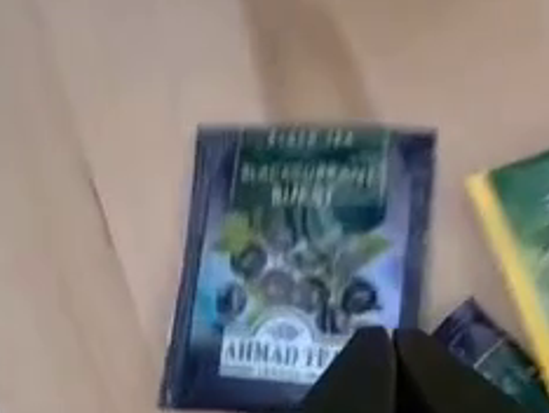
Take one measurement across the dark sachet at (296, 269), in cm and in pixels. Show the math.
Actual span ≈ 6.2 cm
Edge pixels: (187, 259), (421, 281)
Span in the image = sqrt((421 - 187)^2 + (281 - 259)^2) = 235 px
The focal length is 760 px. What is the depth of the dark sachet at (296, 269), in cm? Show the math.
Distance from the camera = focal length * actual span / span in the image = 760 * 6.2 / 235 = 20.1 cm
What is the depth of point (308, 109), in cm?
20.1
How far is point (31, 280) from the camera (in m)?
0.214
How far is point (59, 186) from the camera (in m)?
0.218
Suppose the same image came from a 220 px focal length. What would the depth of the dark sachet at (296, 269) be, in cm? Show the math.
Distance from the camera = focal length * actual span / span in the image = 220 * 6.2 / 235 = 5.8 cm
